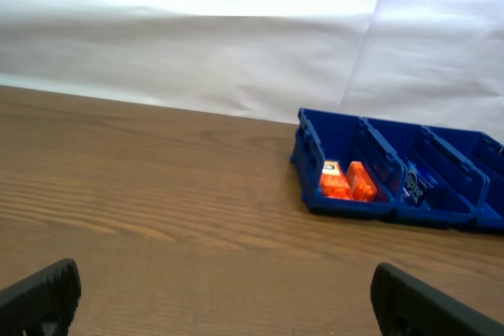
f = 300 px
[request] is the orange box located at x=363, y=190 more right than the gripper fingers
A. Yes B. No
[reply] A
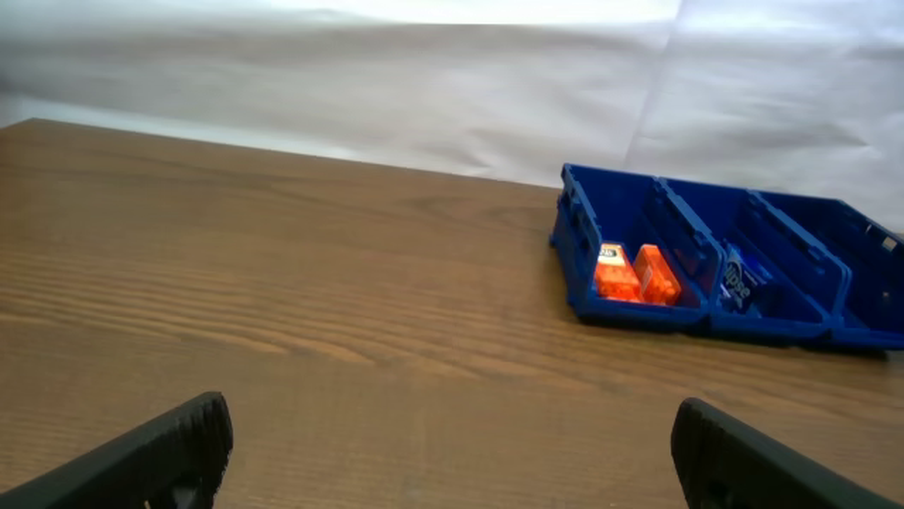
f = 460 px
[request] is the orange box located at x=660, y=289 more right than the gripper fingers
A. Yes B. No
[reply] A
